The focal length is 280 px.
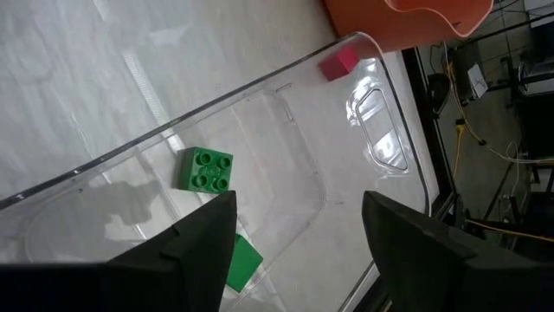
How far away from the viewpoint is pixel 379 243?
98mm

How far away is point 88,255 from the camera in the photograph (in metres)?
0.178

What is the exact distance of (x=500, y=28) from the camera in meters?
3.077

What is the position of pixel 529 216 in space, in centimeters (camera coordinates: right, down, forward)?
(293.4, 68.9, 323.1)

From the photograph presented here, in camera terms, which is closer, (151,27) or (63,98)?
(63,98)

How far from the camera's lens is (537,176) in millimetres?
3495

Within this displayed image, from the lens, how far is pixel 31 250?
6.39 inches

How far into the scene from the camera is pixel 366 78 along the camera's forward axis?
1.232ft

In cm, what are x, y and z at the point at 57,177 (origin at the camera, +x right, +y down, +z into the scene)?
(-13.5, 1.3, 17.2)

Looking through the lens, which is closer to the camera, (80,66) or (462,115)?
(80,66)

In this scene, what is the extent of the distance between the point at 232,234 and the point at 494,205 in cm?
410.5

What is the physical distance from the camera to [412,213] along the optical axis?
8.2cm

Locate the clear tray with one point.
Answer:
[286,165]

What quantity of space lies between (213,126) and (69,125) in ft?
0.324

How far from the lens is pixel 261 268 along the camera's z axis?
257 millimetres

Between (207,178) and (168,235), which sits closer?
(168,235)

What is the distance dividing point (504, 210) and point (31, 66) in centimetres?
445.0
